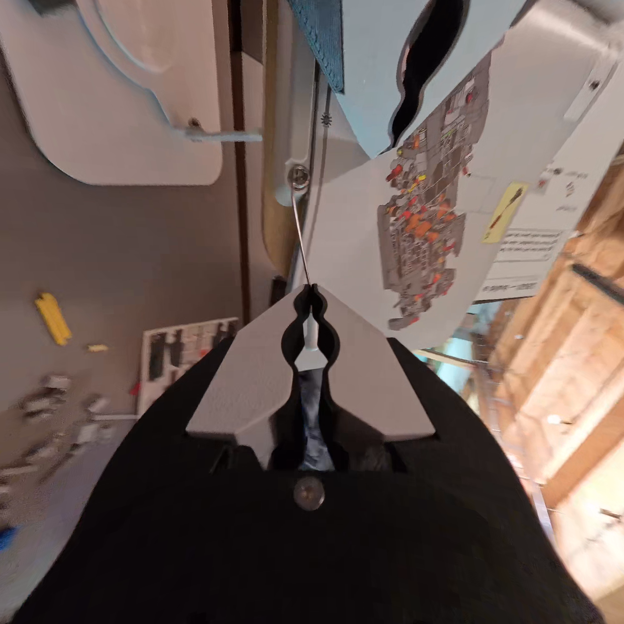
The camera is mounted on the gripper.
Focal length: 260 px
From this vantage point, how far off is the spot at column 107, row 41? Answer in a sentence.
I'd say 0.182 m.

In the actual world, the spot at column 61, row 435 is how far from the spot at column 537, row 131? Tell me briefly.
Approximately 0.435 m.

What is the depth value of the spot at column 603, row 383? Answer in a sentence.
Its depth is about 3.318 m.

